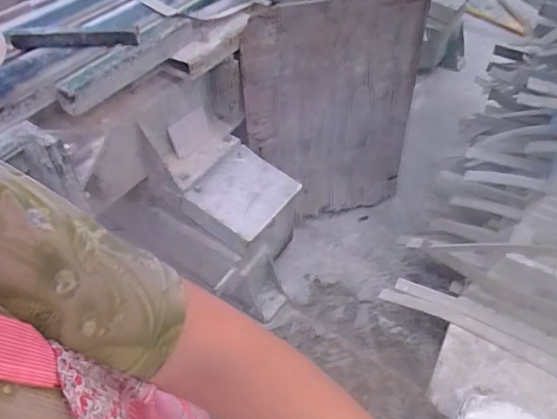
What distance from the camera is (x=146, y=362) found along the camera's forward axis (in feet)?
0.823

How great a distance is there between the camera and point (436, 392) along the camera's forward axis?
1.036 m

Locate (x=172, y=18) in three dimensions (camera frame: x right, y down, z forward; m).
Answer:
(-0.252, -0.452, 1.087)

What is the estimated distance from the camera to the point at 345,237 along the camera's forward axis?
1628mm

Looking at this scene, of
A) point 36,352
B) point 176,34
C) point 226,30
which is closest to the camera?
point 36,352

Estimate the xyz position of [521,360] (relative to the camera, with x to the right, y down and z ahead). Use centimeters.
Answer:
(57.9, 36.1, 109.4)

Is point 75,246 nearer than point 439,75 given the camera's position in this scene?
Yes

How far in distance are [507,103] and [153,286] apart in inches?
52.86

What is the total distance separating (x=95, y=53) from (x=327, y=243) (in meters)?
0.986

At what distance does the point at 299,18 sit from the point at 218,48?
0.223m

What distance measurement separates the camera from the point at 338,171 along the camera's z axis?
5.150 ft

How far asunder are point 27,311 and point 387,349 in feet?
4.407

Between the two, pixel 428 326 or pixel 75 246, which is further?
pixel 428 326

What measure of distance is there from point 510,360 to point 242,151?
895 millimetres

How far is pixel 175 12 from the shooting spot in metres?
1.096

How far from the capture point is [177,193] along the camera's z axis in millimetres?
1224

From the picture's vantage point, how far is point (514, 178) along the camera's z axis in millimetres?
1097

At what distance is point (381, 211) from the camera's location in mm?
1803

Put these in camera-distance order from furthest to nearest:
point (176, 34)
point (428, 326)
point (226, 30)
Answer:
point (428, 326)
point (226, 30)
point (176, 34)

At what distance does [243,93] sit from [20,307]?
1.181 m

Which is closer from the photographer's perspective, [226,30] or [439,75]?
[226,30]

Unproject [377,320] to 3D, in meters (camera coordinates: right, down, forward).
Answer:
(0.310, 0.347, 1.434)

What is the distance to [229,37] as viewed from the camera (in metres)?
1.186
